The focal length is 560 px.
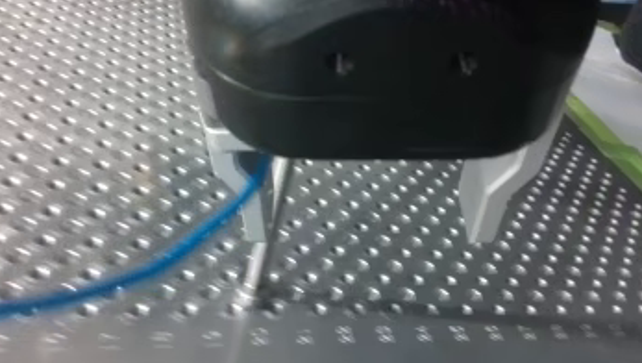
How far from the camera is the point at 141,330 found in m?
0.23

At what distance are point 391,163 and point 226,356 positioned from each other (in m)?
0.20

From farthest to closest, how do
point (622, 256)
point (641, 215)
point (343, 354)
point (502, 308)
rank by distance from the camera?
point (641, 215) > point (622, 256) > point (502, 308) > point (343, 354)

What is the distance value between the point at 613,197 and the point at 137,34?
0.39 metres

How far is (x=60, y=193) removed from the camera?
0.916 feet

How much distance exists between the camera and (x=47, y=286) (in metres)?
0.23

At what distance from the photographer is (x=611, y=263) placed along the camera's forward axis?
35.5 cm

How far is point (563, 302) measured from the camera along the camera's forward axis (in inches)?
12.22

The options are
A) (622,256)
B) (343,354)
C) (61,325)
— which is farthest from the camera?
(622,256)

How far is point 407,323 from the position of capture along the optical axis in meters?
0.27

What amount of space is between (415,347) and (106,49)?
0.30 m

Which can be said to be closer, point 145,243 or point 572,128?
point 145,243

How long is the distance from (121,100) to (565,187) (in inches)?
12.61

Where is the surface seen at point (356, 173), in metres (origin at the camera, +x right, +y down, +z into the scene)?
(0.023, -0.005, 0.363)

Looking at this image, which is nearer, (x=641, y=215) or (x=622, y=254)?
(x=622, y=254)

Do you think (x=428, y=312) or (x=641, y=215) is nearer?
(x=428, y=312)

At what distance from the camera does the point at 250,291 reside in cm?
25.2

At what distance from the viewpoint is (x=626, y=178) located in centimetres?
46.1

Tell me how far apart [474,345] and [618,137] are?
1.164 ft

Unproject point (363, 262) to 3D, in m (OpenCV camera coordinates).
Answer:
(0.023, 0.043, 0.296)

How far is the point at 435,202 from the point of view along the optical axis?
0.36 meters

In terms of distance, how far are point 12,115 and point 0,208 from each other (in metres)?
0.08

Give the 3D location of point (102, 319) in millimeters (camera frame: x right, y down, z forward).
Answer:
(-88, 56, 228)
